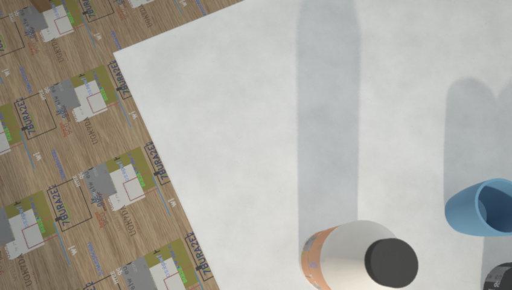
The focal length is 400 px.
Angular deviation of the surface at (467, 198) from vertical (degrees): 1
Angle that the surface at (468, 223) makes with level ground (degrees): 88
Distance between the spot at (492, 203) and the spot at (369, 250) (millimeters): 251
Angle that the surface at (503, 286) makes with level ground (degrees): 90
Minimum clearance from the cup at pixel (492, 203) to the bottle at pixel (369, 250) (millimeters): 105
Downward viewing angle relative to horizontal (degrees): 74
